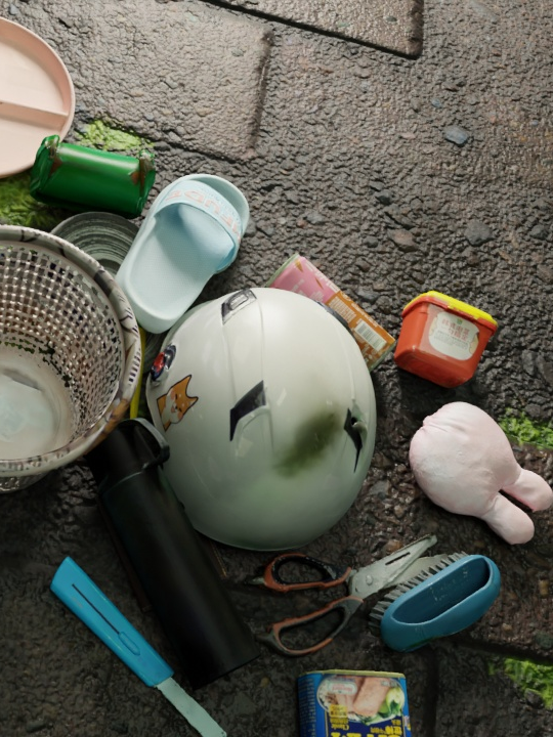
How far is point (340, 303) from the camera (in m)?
1.00
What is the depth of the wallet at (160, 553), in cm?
90.9
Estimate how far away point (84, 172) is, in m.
0.97
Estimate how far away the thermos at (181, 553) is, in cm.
85.0
